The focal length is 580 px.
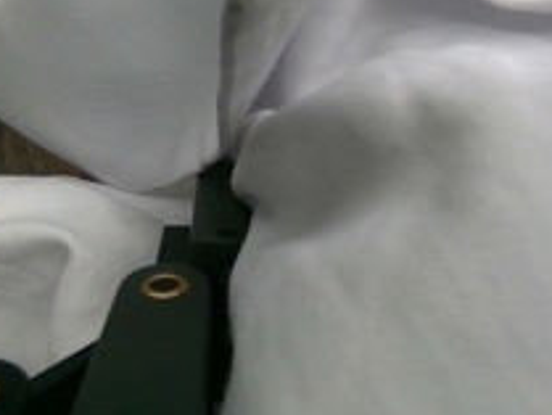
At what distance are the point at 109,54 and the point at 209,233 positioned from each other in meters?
0.05

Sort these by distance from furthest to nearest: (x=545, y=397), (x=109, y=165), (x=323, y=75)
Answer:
(x=109, y=165) → (x=323, y=75) → (x=545, y=397)

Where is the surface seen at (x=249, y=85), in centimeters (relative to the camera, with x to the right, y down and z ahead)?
(-0.5, -2.1, 9.6)

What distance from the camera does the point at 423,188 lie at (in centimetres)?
6.7

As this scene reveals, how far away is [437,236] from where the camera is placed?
64 mm

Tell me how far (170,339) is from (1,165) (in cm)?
22.4

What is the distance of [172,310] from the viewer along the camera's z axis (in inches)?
2.83

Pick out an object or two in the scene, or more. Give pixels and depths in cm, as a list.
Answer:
- white cloth (408, 196): 6.8 cm

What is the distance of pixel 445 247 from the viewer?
64mm

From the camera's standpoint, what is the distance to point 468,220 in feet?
0.21

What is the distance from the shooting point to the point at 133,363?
0.06m

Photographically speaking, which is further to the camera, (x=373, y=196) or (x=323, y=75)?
(x=323, y=75)

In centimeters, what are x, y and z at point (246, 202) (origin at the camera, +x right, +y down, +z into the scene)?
(-0.5, -0.1, 10.1)

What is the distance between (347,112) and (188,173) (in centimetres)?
5.8

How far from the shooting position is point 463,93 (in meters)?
0.07

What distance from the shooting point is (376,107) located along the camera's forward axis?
7.3 cm

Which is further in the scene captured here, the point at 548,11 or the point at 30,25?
the point at 30,25
